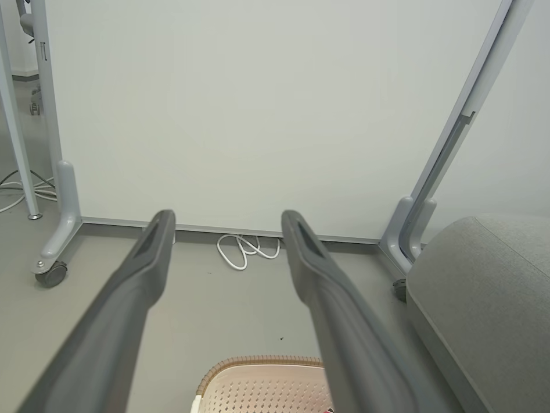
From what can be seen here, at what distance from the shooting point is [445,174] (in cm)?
86.1

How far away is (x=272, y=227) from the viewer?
0.851m

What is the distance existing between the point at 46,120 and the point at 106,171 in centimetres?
17.5

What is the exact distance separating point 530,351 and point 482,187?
591 millimetres

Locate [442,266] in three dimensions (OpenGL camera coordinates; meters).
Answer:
(0.341, -0.122, -0.624)

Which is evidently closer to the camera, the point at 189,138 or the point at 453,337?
the point at 453,337

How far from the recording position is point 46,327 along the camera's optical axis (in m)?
0.521

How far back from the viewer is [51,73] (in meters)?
0.533

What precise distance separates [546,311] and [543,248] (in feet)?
0.401

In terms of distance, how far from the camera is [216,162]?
71.1cm

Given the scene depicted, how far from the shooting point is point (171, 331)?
59.1 centimetres

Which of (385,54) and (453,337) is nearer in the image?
(453,337)

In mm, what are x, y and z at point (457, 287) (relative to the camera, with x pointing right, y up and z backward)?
(345, -154, -580)

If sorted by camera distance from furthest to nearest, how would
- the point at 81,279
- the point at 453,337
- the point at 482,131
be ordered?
the point at 482,131 > the point at 81,279 > the point at 453,337

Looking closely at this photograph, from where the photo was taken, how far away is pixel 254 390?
0.453 meters

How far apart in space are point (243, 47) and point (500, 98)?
0.659 m

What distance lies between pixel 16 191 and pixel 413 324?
1.274 metres

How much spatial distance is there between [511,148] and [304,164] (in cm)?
58.6

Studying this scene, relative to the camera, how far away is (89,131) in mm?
612

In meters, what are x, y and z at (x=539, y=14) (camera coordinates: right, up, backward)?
(0.599, 0.435, -0.661)

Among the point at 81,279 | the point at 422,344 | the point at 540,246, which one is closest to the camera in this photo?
the point at 540,246

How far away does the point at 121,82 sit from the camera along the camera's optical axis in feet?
1.883

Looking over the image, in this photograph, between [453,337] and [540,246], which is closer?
[540,246]
